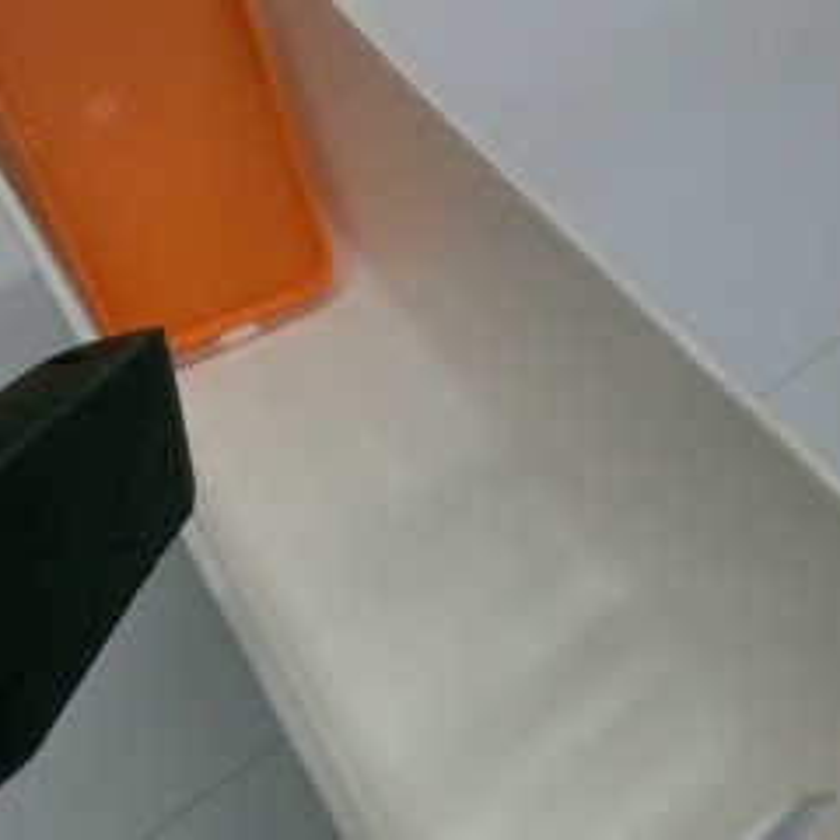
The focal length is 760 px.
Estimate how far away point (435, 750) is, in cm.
18.8
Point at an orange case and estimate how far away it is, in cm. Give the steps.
Position in the image: (141, 159)
Opposite edges: (29, 190), (274, 88)
Apparent span = √((274 - 29)² + (190 - 88)²) = 265 px
True span ≈ 7.5 cm
Depth = focal length × true span / apparent span = 760 × 7.5 / 265 = 21.5 cm
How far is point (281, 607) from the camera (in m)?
0.204
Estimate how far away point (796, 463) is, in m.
0.135
